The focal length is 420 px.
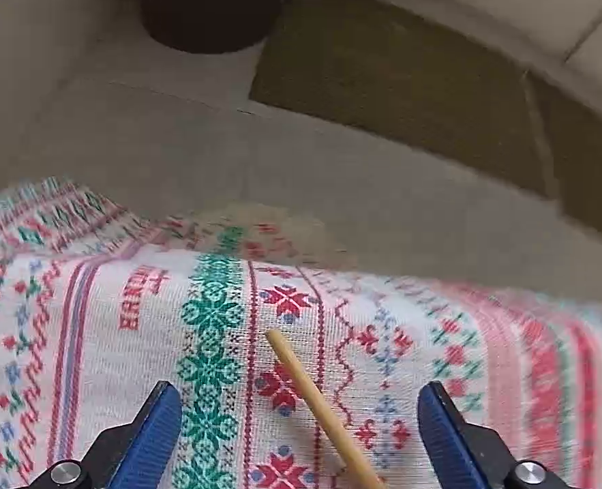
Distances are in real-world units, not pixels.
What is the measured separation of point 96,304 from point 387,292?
0.334ft

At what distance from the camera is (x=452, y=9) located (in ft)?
2.234

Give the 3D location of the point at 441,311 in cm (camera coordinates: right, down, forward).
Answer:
(5.1, 2.4, 14.6)

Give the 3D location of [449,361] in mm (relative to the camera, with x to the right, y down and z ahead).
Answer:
(53, 41, 139)

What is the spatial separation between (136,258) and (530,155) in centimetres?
68.7

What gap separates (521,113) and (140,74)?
64.6cm

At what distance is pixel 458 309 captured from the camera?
149mm

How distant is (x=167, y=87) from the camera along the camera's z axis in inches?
20.17

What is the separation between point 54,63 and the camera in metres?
0.441

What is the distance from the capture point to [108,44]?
530 millimetres

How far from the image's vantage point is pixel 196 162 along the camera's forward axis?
0.469 m

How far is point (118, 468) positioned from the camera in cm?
7.3

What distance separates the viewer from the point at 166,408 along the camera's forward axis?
0.104 m

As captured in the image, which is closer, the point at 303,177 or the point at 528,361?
the point at 528,361

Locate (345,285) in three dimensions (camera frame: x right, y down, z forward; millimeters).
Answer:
(16, 14, 148)

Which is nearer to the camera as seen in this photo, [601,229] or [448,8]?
[601,229]

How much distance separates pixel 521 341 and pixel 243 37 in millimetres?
565

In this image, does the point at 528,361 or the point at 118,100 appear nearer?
the point at 528,361

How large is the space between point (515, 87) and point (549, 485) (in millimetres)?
837

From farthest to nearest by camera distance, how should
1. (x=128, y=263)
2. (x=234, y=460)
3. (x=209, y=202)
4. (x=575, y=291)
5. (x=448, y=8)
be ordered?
(x=448, y=8) → (x=575, y=291) → (x=209, y=202) → (x=128, y=263) → (x=234, y=460)

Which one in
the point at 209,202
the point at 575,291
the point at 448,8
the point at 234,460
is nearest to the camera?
the point at 234,460

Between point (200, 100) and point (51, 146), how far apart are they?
0.650 feet

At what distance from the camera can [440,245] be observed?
0.499m
